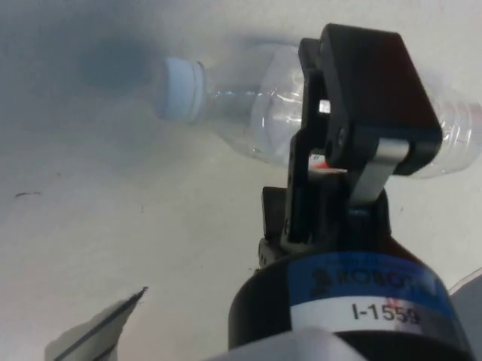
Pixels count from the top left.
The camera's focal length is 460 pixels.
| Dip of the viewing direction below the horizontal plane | 41° |
